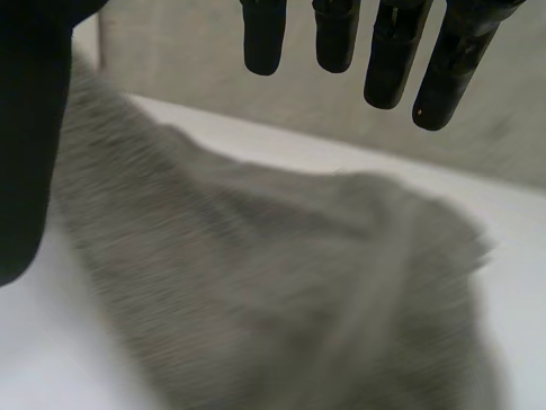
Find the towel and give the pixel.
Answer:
[285,311]

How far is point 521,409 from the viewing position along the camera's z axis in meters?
0.335

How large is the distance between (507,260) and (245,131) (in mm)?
454

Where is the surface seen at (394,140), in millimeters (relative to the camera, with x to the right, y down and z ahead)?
(191, -102, 720)

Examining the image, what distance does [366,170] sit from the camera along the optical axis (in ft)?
2.172

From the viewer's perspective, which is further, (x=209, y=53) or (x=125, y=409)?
(x=209, y=53)

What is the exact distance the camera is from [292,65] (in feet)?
2.500

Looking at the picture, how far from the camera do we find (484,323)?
408 millimetres

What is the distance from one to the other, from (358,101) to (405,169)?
137mm

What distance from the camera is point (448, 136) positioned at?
0.682 m

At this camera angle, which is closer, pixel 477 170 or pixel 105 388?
pixel 105 388

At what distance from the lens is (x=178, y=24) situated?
0.841 metres

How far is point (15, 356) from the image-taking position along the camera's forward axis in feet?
1.080

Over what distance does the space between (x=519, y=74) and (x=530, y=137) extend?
8.7cm

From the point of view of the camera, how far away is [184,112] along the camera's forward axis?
0.845 meters

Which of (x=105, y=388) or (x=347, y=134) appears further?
(x=347, y=134)

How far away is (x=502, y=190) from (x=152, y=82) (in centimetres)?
67.1

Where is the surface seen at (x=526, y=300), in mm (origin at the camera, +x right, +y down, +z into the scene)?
(247, 93, 441)
